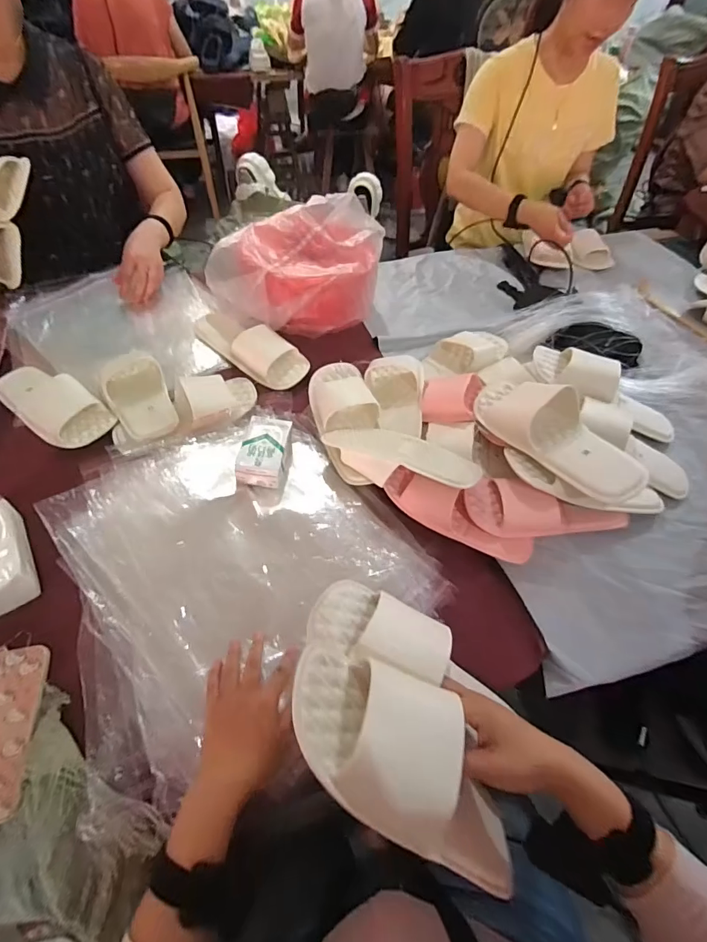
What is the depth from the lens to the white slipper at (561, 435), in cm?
63.3
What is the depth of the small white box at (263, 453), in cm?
66.3
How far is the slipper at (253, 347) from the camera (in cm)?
82.3
